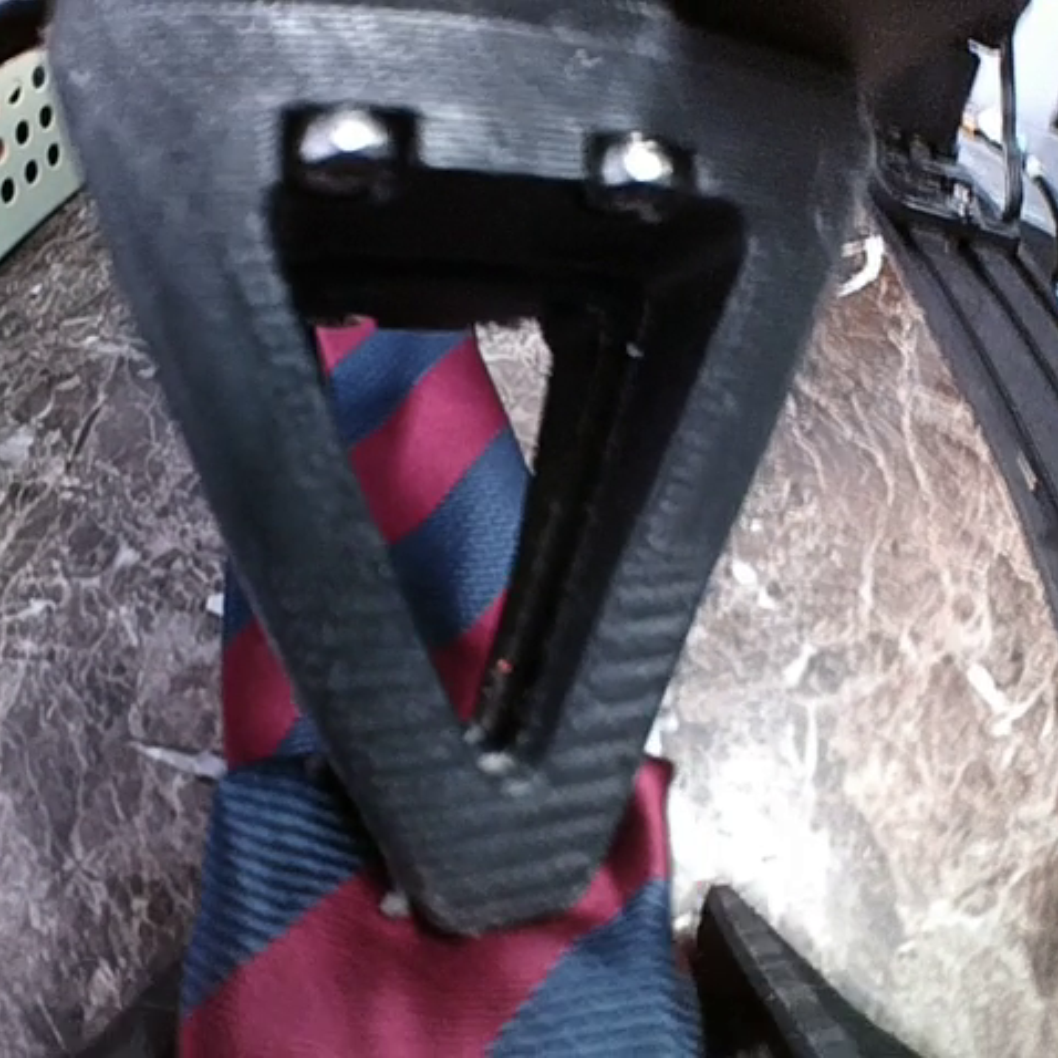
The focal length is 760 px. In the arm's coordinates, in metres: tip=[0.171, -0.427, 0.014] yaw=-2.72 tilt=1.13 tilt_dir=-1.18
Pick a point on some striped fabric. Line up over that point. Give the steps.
Striped fabric: at (299, 968)
Going straight down, the gripper lands at: (484, 932)
Gap right in the image ≈ -0.017 m
Gap up in the image ≈ -0.011 m
Image right, in the arm's axes = (cos(yaw), sin(yaw)) = (cos(-2.72), sin(-2.72)) = (-0.912, -0.409)
Image up, in the arm's axes = (-sin(yaw), cos(yaw)) = (0.409, -0.912)
Move = gap right × image right + gap up × image up = -0.017 × (-0.912, -0.409) + (-0.011) × (0.409, -0.912) = (0.011, 0.017) m
New position = tip + move = (0.171, -0.427) + (0.011, 0.017) = (0.182, -0.410) m
Distance to move = √(0.011² + 0.017²) = 0.02025 m
Lined up to begin with (within 0.02 m)? 0.02025 ≥ 0.02, so no
